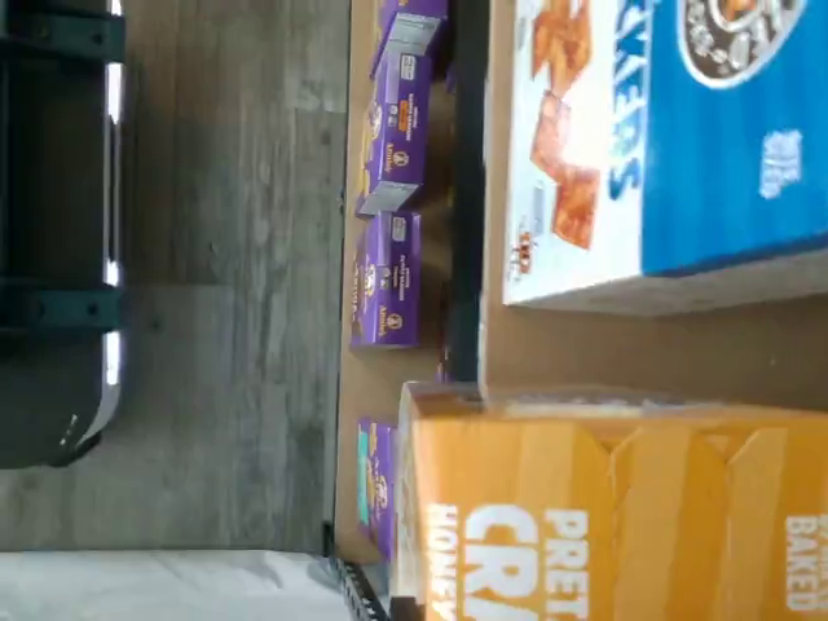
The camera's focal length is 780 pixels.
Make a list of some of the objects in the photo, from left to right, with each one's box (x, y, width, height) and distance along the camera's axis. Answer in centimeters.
1. white fabric: [0, 552, 349, 69]; 93.6 cm
2. black chair: [0, 0, 125, 468]; 66.0 cm
3. purple snack box: [351, 212, 69, 135]; 80.3 cm
4. purple snack box: [356, 53, 76, 163]; 81.3 cm
5. purple snack box: [357, 418, 39, 142]; 85.3 cm
6. blue cracker box: [505, 0, 323, 314]; 21.6 cm

